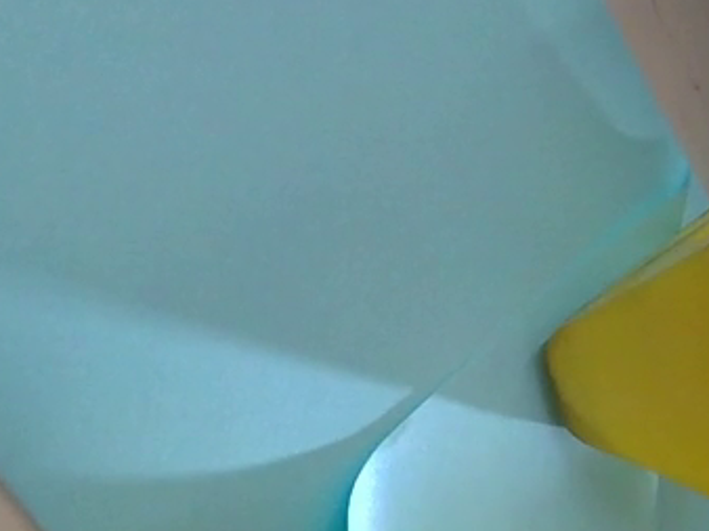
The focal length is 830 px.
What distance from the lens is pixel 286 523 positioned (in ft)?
0.30

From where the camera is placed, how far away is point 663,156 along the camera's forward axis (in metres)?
0.12

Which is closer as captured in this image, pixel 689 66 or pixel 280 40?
pixel 280 40

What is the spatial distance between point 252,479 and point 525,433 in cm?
3.8

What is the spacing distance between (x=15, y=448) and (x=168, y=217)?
0.094 ft

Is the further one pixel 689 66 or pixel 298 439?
pixel 689 66

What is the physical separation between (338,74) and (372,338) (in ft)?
0.10

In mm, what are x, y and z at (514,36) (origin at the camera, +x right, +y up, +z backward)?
(21, 30, -112)

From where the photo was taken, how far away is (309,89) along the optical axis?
98 mm

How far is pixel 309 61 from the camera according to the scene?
0.10 meters

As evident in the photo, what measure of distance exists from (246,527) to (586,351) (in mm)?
46

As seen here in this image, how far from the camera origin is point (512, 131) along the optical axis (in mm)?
111

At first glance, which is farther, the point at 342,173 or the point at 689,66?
the point at 689,66

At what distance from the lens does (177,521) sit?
87 mm

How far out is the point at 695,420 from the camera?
0.292 feet

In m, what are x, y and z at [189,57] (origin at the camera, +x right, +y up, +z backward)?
(-0.018, 0.023, -0.092)

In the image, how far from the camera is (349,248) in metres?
0.10

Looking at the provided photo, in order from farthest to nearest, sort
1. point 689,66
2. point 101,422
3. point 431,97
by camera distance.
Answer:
point 689,66
point 431,97
point 101,422

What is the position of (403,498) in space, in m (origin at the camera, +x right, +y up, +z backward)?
(0.006, -0.028, -0.099)

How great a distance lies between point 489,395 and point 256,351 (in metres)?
0.03

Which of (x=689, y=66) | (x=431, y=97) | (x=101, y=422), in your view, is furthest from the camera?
(x=689, y=66)

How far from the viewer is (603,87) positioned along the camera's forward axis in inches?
4.66
